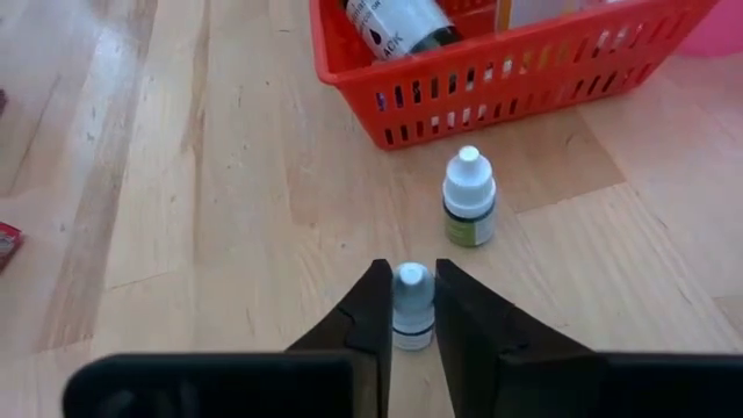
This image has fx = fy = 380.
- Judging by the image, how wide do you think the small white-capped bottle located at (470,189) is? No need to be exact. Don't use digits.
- eighteen millimetres
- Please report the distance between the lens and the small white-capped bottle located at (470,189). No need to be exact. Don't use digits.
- one hundred twenty-four millimetres
